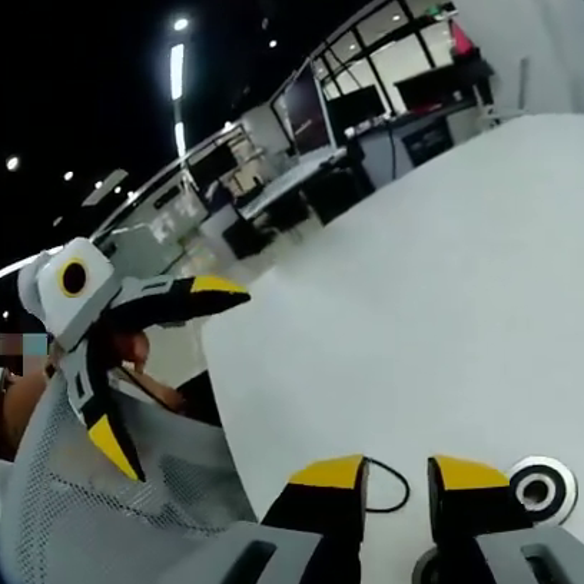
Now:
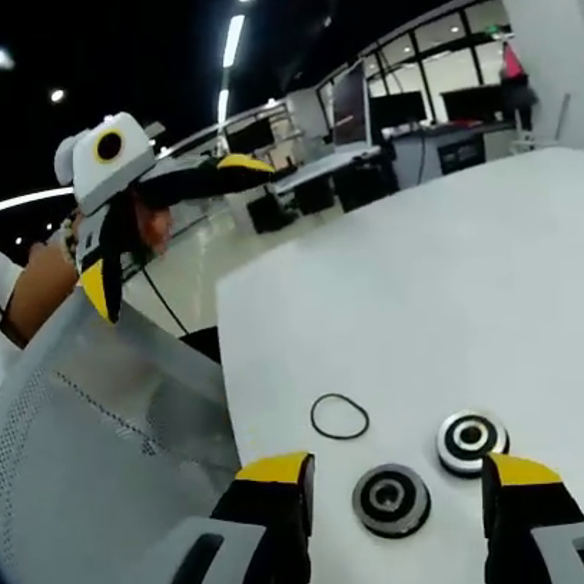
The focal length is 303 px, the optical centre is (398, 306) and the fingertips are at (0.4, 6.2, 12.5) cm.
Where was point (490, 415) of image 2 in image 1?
[551, 461]
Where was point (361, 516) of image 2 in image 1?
out of view
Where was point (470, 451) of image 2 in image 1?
[538, 511]
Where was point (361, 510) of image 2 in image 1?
out of view
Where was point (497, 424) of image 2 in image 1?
[562, 470]
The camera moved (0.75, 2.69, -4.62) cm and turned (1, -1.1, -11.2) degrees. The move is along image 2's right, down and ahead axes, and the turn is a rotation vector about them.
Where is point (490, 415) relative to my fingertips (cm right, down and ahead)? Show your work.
Same point in image 1: (551, 461)
Lens distortion: too large to triangulate
Depth ≈ 16.7 cm
Right of the camera ≈ 5.5 cm
Down from the camera ≈ 6.5 cm
From the fingertips = (right, down, depth) − fingertips = (5.5, 6.5, 16.7) − (0.4, 6.2, 12.5) = (5.1, 0.3, 4.2) cm
Between the fingers? no
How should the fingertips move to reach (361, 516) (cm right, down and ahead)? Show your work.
Same point in image 1: out of view, so can't triangulate
Depth ≈ 13.3 cm
Right of the camera ≈ -2.0 cm
Down from the camera ≈ 11.2 cm
From the fingertips = (right, down, depth) − fingertips = (-2.0, 11.2, 13.3) − (0.4, 6.2, 12.5) = (-2.4, 5.0, 0.8) cm
Between the fingers? no
